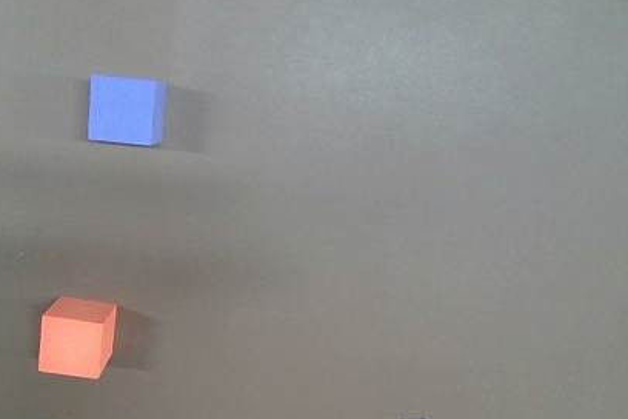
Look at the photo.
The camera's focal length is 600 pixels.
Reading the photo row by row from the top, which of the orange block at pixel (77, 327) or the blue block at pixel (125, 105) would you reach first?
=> the blue block
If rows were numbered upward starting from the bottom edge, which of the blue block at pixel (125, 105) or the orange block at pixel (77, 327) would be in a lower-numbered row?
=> the orange block
